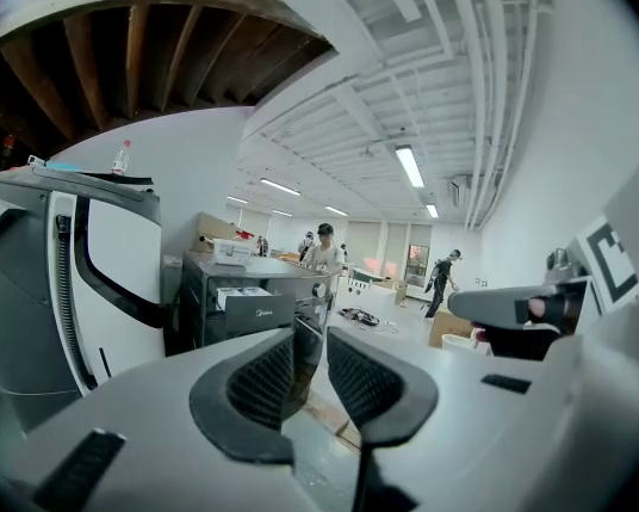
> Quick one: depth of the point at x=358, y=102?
It's about 1.46m away.
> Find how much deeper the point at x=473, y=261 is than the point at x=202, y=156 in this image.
My estimate is 2.60m.
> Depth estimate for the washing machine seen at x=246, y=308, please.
0.40m, roughly.
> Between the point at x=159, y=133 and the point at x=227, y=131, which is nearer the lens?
It looks like the point at x=159, y=133 is nearer.
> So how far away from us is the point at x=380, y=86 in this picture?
About 1.26m.
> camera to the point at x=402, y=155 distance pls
Estimated at 1.91m.
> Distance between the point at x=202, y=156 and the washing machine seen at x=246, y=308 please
~1.77m
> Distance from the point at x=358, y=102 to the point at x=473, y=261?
That's roughly 4.84m.
